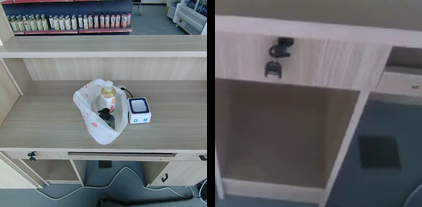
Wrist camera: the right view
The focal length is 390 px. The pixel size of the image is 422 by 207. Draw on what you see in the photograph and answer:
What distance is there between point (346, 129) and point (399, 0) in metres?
0.303

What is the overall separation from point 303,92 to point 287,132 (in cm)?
15.1

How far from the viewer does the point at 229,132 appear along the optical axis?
100.2 centimetres

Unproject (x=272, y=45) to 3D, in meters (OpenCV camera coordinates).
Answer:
(-0.065, -0.079, 0.537)

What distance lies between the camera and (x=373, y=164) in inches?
46.98

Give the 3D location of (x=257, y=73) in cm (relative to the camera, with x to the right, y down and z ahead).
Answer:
(-9.6, -4.5, 59.3)

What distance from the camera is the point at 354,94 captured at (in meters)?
0.710

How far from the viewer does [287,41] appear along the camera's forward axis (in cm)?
53.8

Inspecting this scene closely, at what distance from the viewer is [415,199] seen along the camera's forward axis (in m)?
1.161

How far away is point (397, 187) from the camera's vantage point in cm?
117.2

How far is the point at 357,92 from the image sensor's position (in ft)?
2.294

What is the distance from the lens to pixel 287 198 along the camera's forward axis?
1.050 m

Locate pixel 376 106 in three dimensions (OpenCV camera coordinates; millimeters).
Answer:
(180, 12, 1333)

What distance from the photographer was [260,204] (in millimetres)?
1074

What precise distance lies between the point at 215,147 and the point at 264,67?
31.1cm
